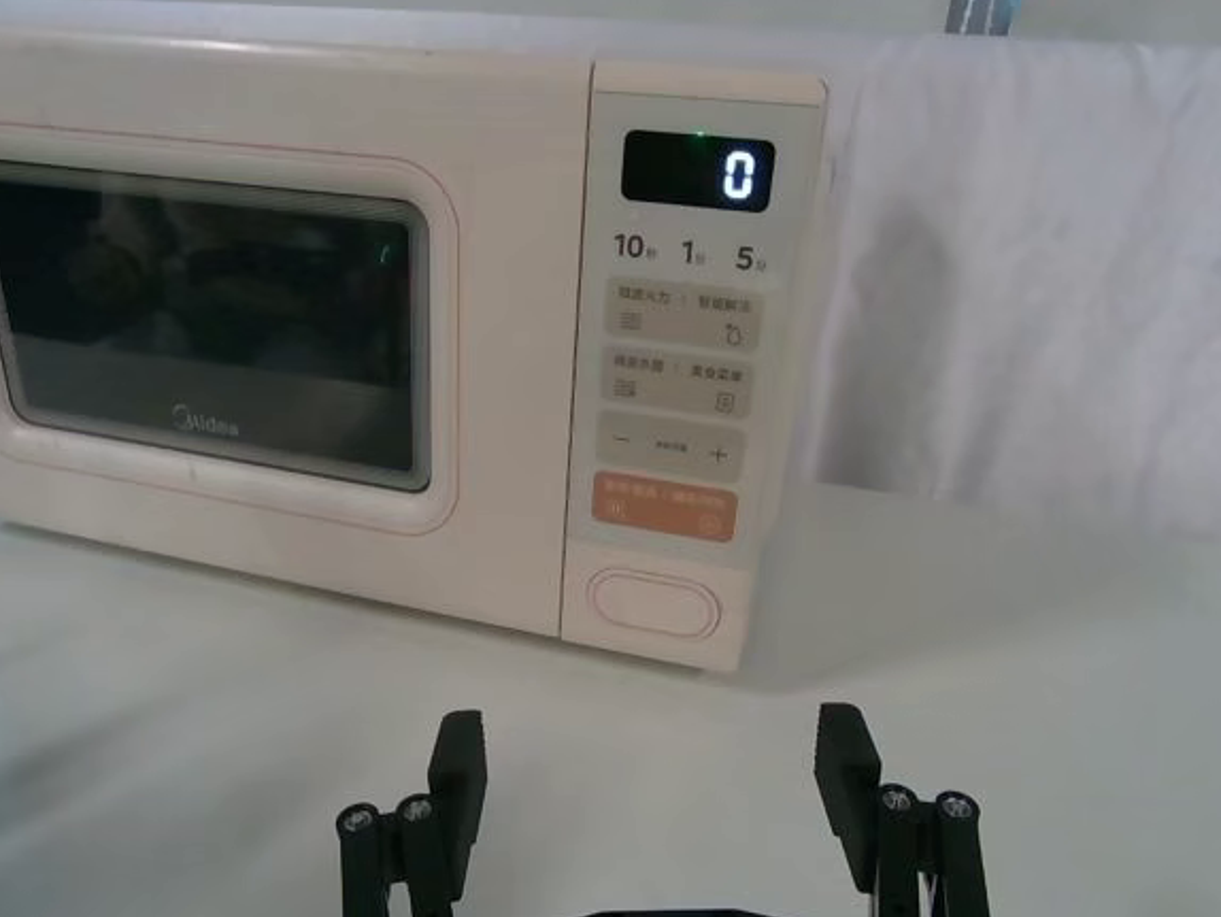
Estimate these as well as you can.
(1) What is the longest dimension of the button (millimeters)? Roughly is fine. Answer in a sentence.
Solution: Measured end to end, the button is approximately 57 millimeters.
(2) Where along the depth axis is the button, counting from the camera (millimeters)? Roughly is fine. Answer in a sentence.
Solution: From where the picture was taken, the button is about 358 millimeters away.
